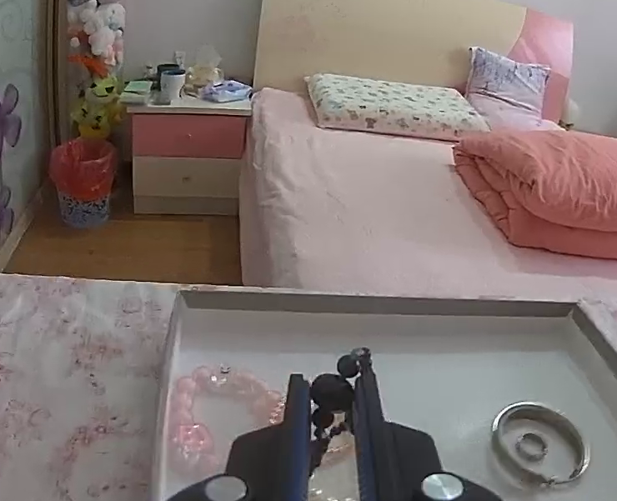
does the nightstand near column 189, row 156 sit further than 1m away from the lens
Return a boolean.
true
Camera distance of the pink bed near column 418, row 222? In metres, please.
1.27
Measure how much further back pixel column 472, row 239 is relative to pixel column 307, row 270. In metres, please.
0.20
